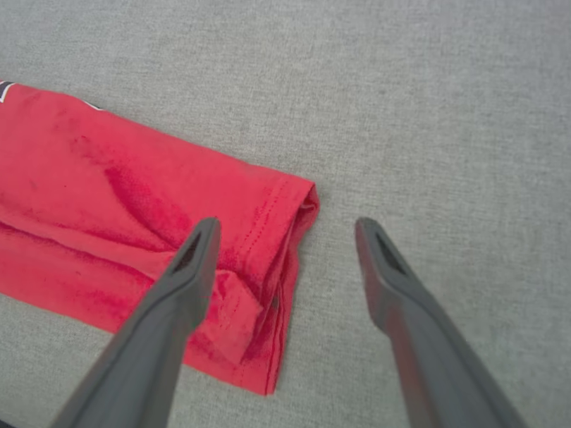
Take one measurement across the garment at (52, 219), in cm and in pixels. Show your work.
True size ≈ 13.0 cm
Edges: (24, 301), (93, 106)
Size in pixels = √((93 - 24)² + (301 - 106)²) = 207 px
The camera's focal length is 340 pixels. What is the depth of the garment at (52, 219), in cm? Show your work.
Distance from the camera = focal length × true size / size in pixels = 340 × 13.0 / 207 = 21.4 cm
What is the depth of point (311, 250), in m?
0.181
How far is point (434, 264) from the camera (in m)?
0.168
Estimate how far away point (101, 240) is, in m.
0.193
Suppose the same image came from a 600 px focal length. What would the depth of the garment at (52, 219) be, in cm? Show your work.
Distance from the camera = focal length × true size / size in pixels = 600 × 13.0 / 207 = 37.7 cm
